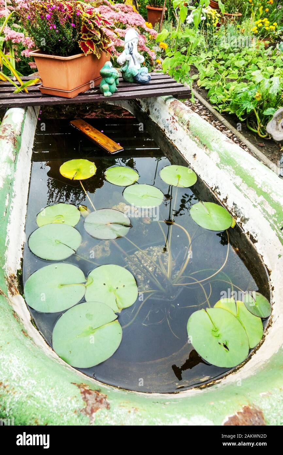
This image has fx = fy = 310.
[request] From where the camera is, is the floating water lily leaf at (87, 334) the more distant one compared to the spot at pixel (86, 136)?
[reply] no
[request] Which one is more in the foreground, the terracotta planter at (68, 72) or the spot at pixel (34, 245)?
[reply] the spot at pixel (34, 245)
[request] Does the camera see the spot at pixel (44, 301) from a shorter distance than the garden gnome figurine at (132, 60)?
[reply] yes
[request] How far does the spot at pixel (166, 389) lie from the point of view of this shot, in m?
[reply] 0.671 m
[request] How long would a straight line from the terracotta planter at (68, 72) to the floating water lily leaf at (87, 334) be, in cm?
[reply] 94.0 cm
